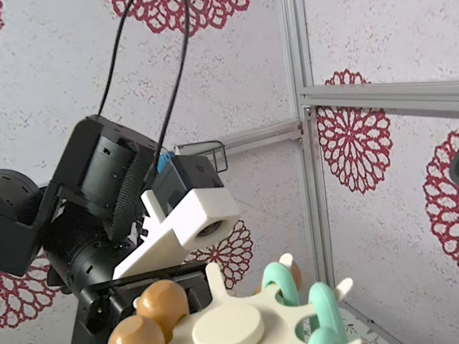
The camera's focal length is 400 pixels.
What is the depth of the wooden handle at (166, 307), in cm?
16.9
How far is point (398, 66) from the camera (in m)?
0.581
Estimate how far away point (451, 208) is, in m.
0.571
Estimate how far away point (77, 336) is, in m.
0.237
